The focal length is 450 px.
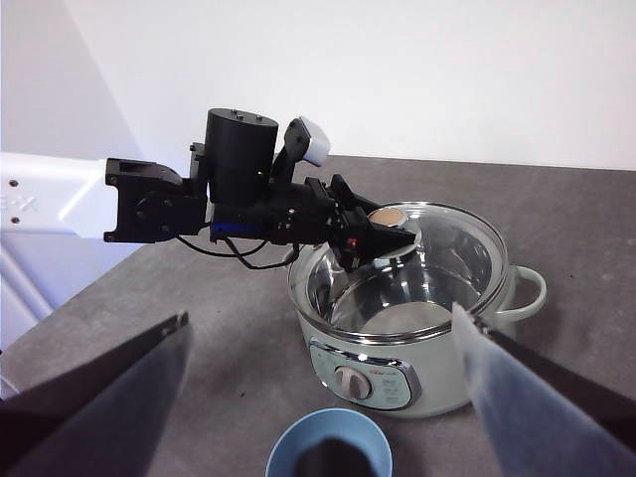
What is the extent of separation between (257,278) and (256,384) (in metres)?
0.217

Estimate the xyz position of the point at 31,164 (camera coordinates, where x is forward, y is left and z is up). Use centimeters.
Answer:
(31.6, 20.7, 5.1)

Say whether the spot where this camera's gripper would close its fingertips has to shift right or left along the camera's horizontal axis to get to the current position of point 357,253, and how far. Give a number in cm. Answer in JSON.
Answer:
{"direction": "right", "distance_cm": 3.2}

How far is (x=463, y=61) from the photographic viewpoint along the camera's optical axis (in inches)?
30.80

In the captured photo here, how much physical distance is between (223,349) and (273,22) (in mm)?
663

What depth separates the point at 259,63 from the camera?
1.000 m

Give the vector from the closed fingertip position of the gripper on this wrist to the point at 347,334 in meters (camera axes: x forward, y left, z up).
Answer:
(0.298, -0.021, -0.068)

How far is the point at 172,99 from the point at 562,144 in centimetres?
95.8

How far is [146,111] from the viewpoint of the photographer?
1.304 meters

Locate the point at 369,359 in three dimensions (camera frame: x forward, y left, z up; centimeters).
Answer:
(42.4, -4.1, -11.6)

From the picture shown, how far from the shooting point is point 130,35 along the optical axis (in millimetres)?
1140

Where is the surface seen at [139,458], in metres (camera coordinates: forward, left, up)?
(0.102, 0.042, -0.050)

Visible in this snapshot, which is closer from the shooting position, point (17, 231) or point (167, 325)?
point (167, 325)

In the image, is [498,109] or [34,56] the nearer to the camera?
[498,109]

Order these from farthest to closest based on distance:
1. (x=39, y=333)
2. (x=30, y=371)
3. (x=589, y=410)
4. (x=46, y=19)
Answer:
(x=46, y=19)
(x=39, y=333)
(x=30, y=371)
(x=589, y=410)

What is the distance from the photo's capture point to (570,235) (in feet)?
2.160

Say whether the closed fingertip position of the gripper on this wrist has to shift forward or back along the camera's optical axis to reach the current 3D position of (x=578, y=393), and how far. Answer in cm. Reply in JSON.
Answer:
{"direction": "back", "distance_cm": 4.7}

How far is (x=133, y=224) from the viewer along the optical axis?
0.353m

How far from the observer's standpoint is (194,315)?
722 mm

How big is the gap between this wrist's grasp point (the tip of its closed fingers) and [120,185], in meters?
0.261

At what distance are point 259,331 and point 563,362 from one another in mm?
393

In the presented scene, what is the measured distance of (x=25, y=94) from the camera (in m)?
1.162

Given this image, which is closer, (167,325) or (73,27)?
(167,325)

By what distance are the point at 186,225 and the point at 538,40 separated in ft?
2.066

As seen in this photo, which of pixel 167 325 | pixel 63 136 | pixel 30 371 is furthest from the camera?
pixel 63 136

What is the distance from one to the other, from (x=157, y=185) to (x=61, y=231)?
76 millimetres

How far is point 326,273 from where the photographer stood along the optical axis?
1.811 ft
